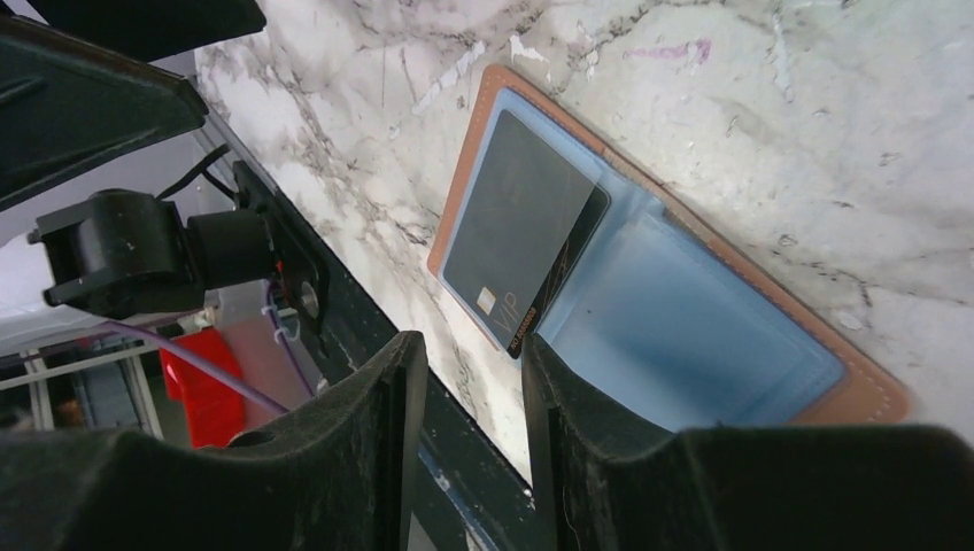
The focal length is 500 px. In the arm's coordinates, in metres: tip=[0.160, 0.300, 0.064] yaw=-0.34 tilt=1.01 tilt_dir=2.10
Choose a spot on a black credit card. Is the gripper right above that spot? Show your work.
Black credit card: at (535, 207)
Going straight down, the gripper lands at: (571, 308)
Error right in the image ~ -0.016 m
Error up in the image ~ 0.034 m
Image right, in the arm's axes = (cos(yaw), sin(yaw)) = (cos(-0.34), sin(-0.34)) = (0.943, -0.333)
Image up, in the arm's axes = (-sin(yaw), cos(yaw)) = (0.333, 0.943)
Move = error right * image right + error up * image up = -0.016 * (0.943, -0.333) + 0.034 * (0.333, 0.943) = (-0.004, 0.037) m
Target = tip + move = (0.160, 0.300) + (-0.004, 0.037) = (0.156, 0.337) m
Distance to move = sqrt((-0.004)**2 + 0.037**2) = 0.037 m
Lined up (within 0.02 m)? 0.037 >= 0.02, so no
